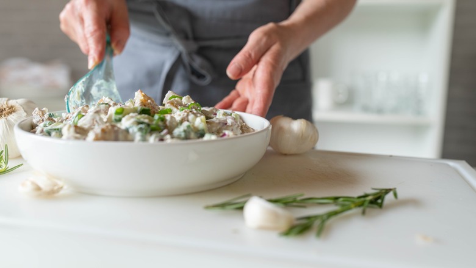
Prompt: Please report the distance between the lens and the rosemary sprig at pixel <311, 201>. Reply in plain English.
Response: I'd estimate 60.1 cm.

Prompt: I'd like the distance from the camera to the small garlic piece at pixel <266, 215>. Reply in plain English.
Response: The camera is 54.6 cm from the small garlic piece at pixel <266, 215>.

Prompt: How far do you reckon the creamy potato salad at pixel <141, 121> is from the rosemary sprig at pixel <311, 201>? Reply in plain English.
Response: About 16.9 cm, straight-line.

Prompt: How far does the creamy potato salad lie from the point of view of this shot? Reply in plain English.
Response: Around 62.2 cm.

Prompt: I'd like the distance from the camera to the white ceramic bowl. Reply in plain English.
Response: About 58.2 cm from the camera.

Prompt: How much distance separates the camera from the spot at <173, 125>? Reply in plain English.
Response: It's about 64.2 cm away.

